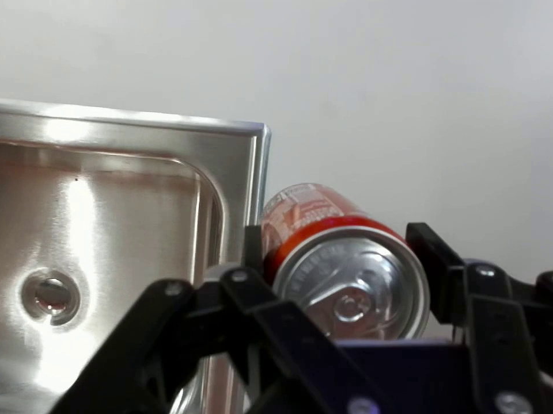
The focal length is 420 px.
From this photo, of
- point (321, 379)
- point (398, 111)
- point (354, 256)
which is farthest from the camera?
point (398, 111)

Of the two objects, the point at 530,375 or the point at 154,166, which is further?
the point at 154,166

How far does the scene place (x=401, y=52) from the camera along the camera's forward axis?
1.040ft

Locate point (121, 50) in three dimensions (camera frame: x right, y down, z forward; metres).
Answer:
(-0.118, -0.120, 0.318)

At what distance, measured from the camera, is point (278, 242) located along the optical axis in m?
0.15

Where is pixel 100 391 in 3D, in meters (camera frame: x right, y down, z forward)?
(-0.035, 0.036, 0.081)

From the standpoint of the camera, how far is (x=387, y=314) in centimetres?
14.8

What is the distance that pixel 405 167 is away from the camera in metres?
0.33

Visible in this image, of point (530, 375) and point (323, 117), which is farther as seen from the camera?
point (323, 117)

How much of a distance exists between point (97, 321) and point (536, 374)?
13.54 inches

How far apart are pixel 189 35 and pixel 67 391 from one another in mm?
289

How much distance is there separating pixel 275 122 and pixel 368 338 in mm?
211

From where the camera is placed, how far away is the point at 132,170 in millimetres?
334

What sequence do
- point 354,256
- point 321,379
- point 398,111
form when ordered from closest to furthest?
point 321,379 → point 354,256 → point 398,111

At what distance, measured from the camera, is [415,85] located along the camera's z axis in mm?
320

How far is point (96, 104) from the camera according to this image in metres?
0.32

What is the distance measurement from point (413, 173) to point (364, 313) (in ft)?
0.68

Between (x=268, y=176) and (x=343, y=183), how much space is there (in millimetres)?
58

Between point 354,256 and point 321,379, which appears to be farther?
point 354,256

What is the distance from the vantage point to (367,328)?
148 mm

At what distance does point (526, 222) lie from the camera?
0.33 m

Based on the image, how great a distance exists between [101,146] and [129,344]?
0.27 meters

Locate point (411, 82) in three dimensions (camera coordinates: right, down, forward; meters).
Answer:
(0.100, -0.093, 0.320)
